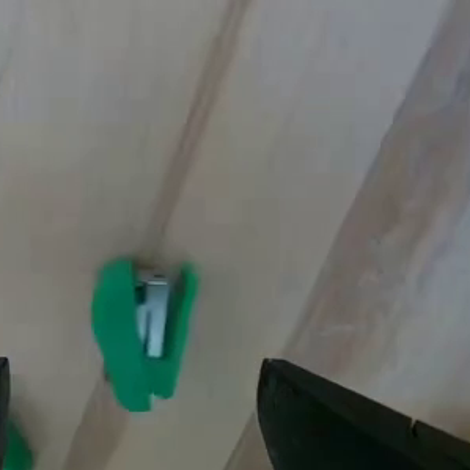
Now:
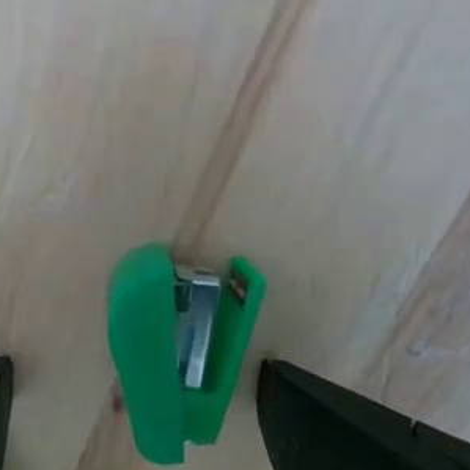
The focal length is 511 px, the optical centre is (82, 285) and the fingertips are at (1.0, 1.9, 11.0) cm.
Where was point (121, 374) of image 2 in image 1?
[103, 352]
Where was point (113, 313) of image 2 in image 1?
[94, 303]
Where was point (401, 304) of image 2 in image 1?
[309, 292]
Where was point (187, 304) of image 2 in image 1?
[145, 298]
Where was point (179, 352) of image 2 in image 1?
[142, 332]
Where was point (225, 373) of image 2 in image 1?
[175, 343]
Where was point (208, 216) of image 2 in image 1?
[162, 230]
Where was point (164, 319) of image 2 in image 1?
[129, 312]
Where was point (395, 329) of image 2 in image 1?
[307, 311]
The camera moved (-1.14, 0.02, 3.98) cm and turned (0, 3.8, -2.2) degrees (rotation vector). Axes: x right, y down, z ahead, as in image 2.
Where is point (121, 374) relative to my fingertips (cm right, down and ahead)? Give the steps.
In image 1: (103, 352)
Lens distortion: small
Without the rotation = (103, 352) rotated by (0, -3.8, 2.2) degrees = (67, 352)
Disparity in x = 67 - 121 = -54 px
Pixels from centre = 67 - 82 = -15 px
Depth = (focal length * move right - pixels from centre * move ahead) / disparity = (511 * (-1.14) - (-15) * 3.98) / (-54) = (-582.54 - (-59.7)) / (-54) = -522.84 / (-54) = 9.7 cm
Right of the camera = (x - centre x) * depth / focal length = (121 - 82) * 9.7 / 511 = 0.7 cm
Down from the camera = (y - centre y) * depth / focal length = (374 - 285) * 9.7 / 511 = 1.7 cm
Offset = (right, down, depth) - fingertips = (0.7, 1.7, 9.7) - (1.0, 1.9, 11.0) = (-0.3, -0.2, -1.3) cm
Between the fingers? yes
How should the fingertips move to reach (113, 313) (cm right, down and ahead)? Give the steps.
In image 1: (94, 303)
Lens distortion: small
Without the rotation = (94, 303) rotated by (0, -3.8, 2.2) degrees = (59, 303)
Disparity in x = 59 - 113 = -54 px
Pixels from centre = 59 - 82 = -23 px
Depth = (focal length * move right - pixels from centre * move ahead) / disparity = (511 * (-1.14) - (-23) * 3.98) / (-54) = (-582.54 - (-91.54)) / (-54) = -491 / (-54) = 9.1 cm
Right of the camera = (x - centre x) * depth / focal length = (113 - 82) * 9.1 / 511 = 0.6 cm
Down from the camera = (y - centre y) * depth / focal length = (313 - 285) * 9.1 / 511 = 0.5 cm
Offset = (right, down, depth) - fingertips = (0.6, 0.5, 9.1) - (1.0, 1.9, 11.0) = (-0.4, -1.4, -1.9) cm
Between the fingers? no
